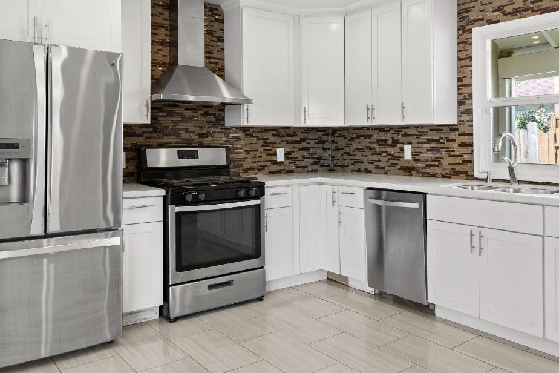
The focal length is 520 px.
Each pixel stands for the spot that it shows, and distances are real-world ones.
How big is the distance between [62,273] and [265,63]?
92.2 inches

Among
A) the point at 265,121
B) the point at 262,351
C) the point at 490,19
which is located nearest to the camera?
the point at 262,351

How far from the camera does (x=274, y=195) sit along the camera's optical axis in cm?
412

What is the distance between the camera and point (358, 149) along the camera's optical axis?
4.98m

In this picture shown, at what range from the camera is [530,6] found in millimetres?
3349

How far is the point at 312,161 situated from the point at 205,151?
1.20 meters

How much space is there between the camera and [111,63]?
3.13 meters

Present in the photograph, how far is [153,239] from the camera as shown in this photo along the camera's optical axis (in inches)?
142

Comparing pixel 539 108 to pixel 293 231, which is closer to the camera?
pixel 539 108

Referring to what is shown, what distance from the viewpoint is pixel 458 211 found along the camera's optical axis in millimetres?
3185

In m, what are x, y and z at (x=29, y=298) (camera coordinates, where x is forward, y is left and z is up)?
(2.97, 1.33, -0.59)

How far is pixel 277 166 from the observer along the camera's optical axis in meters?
4.91

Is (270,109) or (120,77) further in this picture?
(270,109)

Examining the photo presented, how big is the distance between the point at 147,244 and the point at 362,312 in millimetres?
1535

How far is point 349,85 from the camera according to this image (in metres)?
4.53

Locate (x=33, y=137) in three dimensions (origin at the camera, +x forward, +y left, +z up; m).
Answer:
(2.92, 1.30, 0.27)

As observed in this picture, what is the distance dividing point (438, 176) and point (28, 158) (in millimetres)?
2900

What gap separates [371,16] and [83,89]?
7.88 ft

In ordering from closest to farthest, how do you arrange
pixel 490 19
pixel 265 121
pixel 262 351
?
pixel 262 351 < pixel 490 19 < pixel 265 121

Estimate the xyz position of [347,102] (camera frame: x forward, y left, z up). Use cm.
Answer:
(456, -61, 76)

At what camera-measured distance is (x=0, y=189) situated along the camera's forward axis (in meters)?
2.88

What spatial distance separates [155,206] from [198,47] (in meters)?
1.41

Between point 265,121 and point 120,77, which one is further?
point 265,121
